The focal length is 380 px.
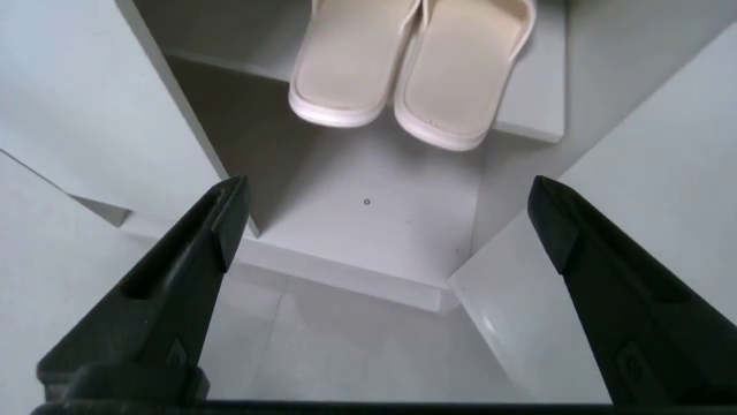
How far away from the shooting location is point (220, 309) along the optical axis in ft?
1.733

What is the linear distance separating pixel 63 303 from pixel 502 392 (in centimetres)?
61.3

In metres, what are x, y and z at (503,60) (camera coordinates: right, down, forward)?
(0.093, -0.099, 0.254)

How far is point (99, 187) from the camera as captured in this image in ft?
1.329

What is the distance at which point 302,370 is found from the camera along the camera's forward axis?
1.622ft

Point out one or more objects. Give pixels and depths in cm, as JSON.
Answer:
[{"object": "cream slippers", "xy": [410, 58], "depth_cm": 25.7}]

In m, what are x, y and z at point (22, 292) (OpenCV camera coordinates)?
(-0.493, 0.121, 0.538)

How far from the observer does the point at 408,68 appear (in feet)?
0.826

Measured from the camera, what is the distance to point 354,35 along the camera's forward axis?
0.270 m

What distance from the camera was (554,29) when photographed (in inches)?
11.63

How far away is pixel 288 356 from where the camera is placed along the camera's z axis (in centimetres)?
50.2

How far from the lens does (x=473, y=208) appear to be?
438mm
